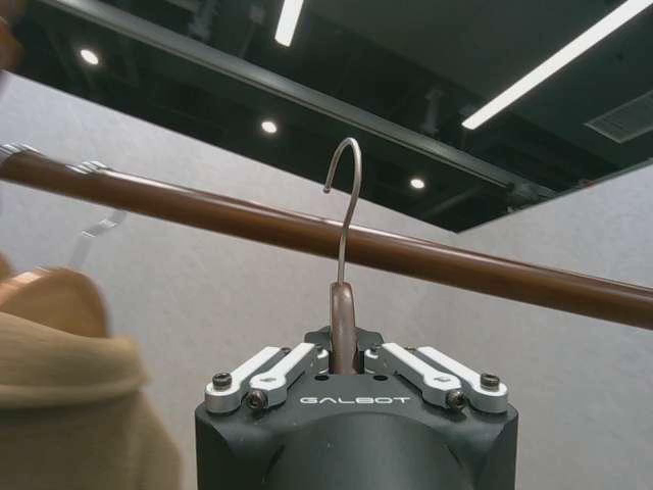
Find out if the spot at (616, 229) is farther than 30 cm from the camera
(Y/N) Y
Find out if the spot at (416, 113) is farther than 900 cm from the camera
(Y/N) N
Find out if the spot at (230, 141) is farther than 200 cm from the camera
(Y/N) Y
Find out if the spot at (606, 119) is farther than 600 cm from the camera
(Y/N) N
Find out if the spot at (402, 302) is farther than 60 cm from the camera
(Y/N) Y
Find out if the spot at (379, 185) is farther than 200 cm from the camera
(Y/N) Y
